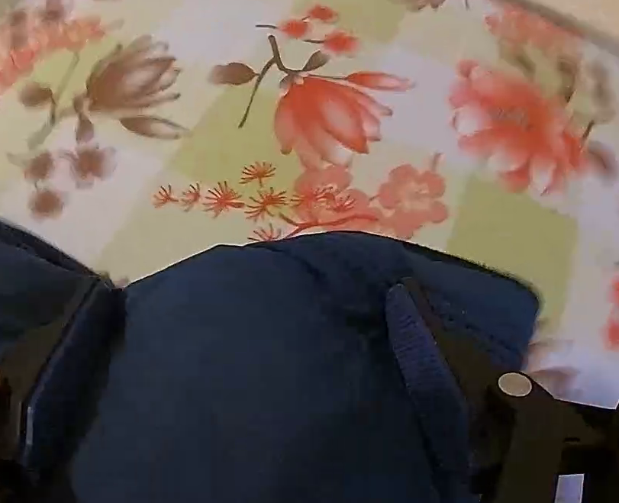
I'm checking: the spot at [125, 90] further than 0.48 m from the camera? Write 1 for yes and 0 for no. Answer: 0
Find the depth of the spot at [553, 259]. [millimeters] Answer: 202 mm
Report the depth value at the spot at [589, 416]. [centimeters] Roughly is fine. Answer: 8 cm
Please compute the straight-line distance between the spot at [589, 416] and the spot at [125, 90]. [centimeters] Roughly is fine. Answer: 24 cm
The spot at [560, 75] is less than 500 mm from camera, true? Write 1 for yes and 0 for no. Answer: 1
